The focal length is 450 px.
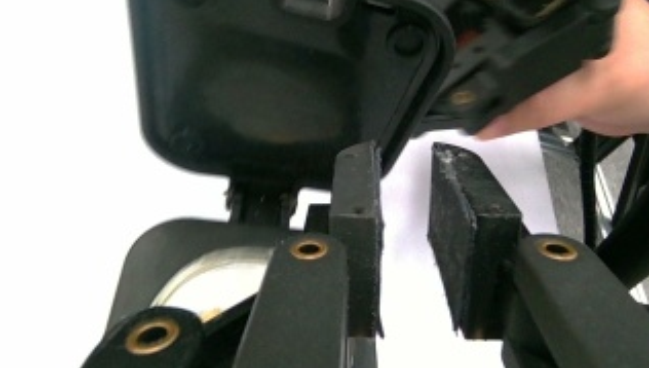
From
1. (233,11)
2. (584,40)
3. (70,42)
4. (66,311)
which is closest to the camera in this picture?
(233,11)

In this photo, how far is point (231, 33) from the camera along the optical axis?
3.96 inches

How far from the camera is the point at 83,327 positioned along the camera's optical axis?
19.3 cm

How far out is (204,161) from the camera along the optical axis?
13.3 cm

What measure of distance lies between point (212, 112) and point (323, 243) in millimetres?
58

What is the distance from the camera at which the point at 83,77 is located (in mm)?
263

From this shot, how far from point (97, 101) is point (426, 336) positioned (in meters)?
0.219

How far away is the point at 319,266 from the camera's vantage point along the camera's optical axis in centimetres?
7.1

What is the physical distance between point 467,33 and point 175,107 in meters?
0.122

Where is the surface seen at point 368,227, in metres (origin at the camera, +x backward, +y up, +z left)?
(-0.079, -0.008, -0.008)

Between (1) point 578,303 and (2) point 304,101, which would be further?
(2) point 304,101

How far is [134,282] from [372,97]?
0.273ft

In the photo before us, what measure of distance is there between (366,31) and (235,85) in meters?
0.035

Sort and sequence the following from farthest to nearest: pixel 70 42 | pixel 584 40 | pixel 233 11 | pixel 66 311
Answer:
pixel 70 42 > pixel 66 311 > pixel 584 40 > pixel 233 11

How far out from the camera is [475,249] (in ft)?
0.253

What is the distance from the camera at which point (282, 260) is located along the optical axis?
73 mm

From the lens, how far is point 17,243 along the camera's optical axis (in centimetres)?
20.6

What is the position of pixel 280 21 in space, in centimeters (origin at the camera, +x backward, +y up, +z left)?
(-9.8, 3.6, 1.0)

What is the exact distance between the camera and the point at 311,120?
0.396 feet

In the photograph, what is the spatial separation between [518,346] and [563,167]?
1.414m

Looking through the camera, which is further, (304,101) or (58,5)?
(58,5)

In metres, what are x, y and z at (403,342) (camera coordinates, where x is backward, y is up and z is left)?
(-0.220, -0.079, -0.040)

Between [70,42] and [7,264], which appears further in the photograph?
[70,42]
